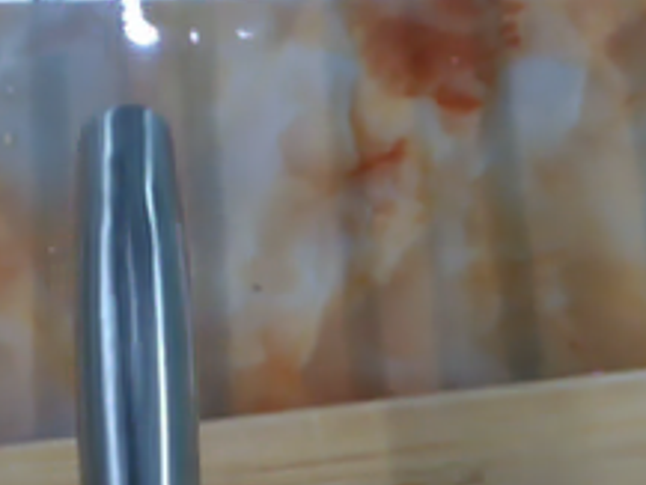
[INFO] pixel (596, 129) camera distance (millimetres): 380
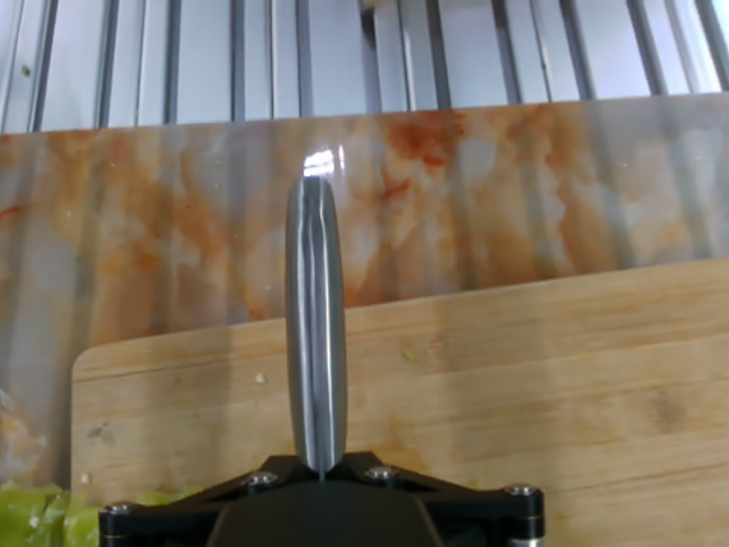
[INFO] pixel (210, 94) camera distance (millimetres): 409
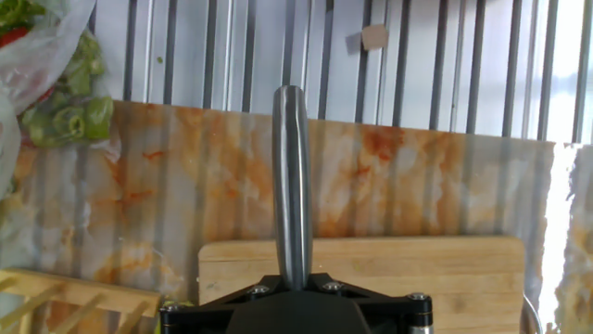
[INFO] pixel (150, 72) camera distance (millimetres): 433
